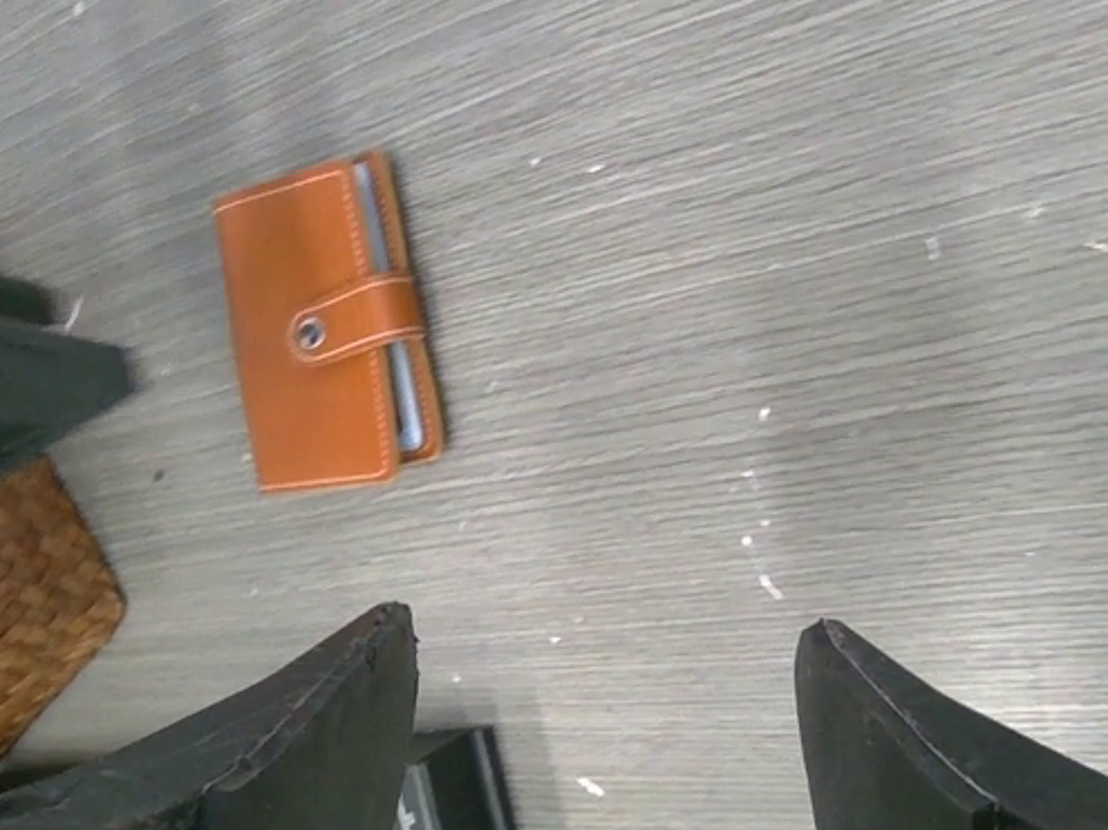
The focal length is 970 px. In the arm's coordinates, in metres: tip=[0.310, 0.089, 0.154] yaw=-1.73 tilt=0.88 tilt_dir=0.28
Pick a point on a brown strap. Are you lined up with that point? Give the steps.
Brown strap: at (370, 316)
Where the gripper would land, going straight down: (843, 540)
Error right in the picture ≈ -0.147 m
Error up in the picture ≈ 0.066 m
Picture right, in the arm's axes = (cos(yaw), sin(yaw)) = (cos(-1.73), sin(-1.73)) = (-0.159, -0.987)
Picture up, in the arm's axes = (-sin(yaw), cos(yaw)) = (0.987, -0.159)
Move = error right × picture right + error up × picture up = -0.147 × (-0.159, -0.987) + 0.066 × (0.987, -0.159) = (0.089, 0.135) m
New position = tip + move = (0.310, 0.089) + (0.089, 0.135) = (0.399, 0.224) m
Distance to move = √(0.089² + 0.135²) = 0.162 m
Lined up (within 0.02 m)? 0.162 ≥ 0.02, so no
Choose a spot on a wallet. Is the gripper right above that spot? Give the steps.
Wallet: at (318, 276)
Where the gripper would land, going straight down: (843, 540)
Error right in the picture ≈ -0.169 m
Error up in the picture ≈ 0.081 m
Picture right, in the arm's axes = (cos(yaw), sin(yaw)) = (cos(-1.73), sin(-1.73)) = (-0.159, -0.987)
Picture up, in the arm's axes = (-sin(yaw), cos(yaw)) = (0.987, -0.159)
Move = error right × picture right + error up × picture up = -0.169 × (-0.159, -0.987) + 0.081 × (0.987, -0.159) = (0.107, 0.154) m
New position = tip + move = (0.310, 0.089) + (0.107, 0.154) = (0.417, 0.243) m
Distance to move = √(0.107² + 0.154²) = 0.188 m
Lined up (within 0.02 m)? 0.188 ≥ 0.02, so no
